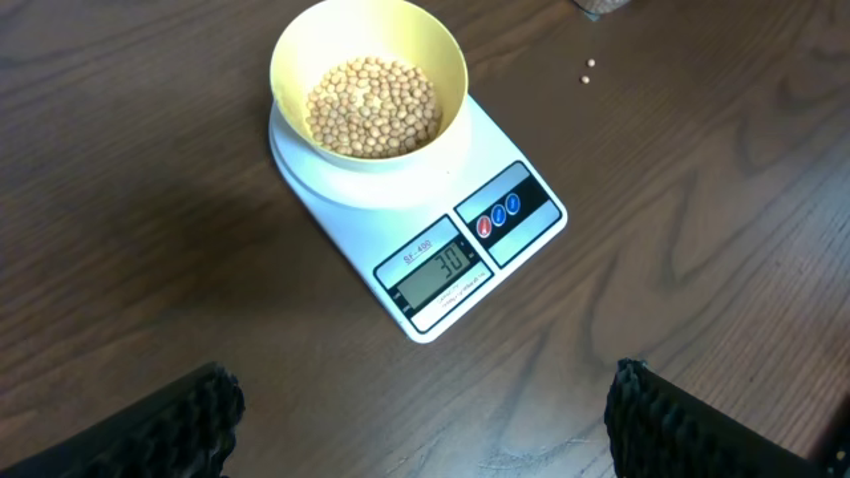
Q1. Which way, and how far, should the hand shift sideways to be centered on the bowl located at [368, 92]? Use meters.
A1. Around 0.041 m left.

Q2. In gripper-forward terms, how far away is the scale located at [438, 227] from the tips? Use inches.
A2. Approximately 8.0 in.

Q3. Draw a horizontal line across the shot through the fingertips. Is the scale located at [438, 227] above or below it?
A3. In the shot, the scale located at [438, 227] is above the fingertips.

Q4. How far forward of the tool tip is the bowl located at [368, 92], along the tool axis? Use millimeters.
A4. Around 240 mm forward.

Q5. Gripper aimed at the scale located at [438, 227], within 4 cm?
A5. no

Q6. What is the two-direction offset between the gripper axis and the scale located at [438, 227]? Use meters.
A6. You'd move 0.007 m right and 0.053 m down.

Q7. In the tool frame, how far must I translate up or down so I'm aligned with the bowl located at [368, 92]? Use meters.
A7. It's 0.033 m up.

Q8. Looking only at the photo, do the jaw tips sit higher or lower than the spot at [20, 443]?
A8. The jaw tips are higher in the photo.

